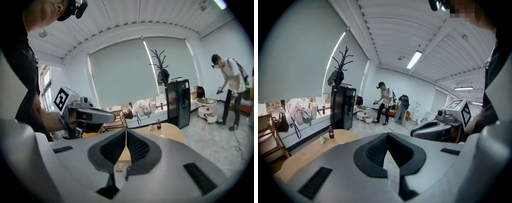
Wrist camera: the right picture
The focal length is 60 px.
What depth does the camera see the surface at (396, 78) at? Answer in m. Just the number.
3.403
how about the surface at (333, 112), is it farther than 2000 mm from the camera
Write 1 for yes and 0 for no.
0
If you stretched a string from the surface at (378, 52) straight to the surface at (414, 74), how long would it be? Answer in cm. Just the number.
238.0
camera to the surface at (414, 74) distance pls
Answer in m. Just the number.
3.229
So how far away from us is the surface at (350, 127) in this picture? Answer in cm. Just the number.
140.2
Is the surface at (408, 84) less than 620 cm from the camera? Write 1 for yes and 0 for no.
1
